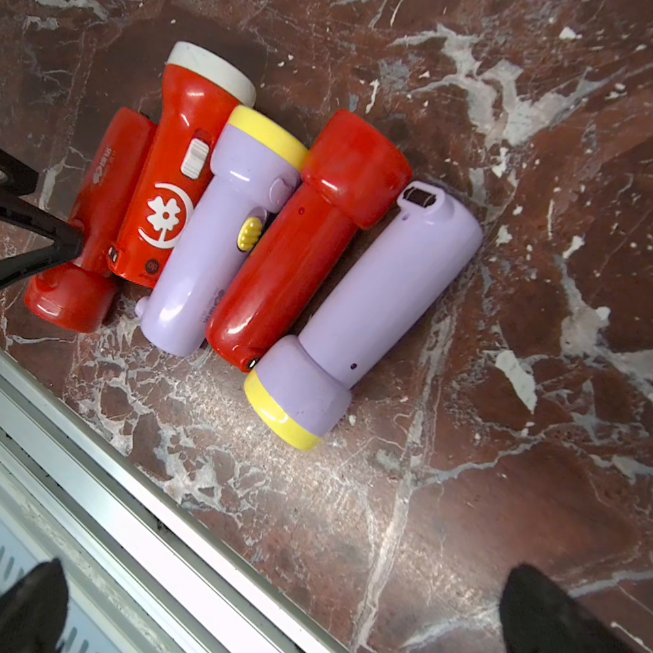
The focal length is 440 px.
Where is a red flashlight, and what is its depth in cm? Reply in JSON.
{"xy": [357, 172], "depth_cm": 18.9}
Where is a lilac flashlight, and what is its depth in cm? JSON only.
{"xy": [301, 381], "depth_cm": 19.3}
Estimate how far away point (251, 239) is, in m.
0.224
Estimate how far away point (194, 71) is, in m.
0.216
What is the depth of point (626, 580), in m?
0.182
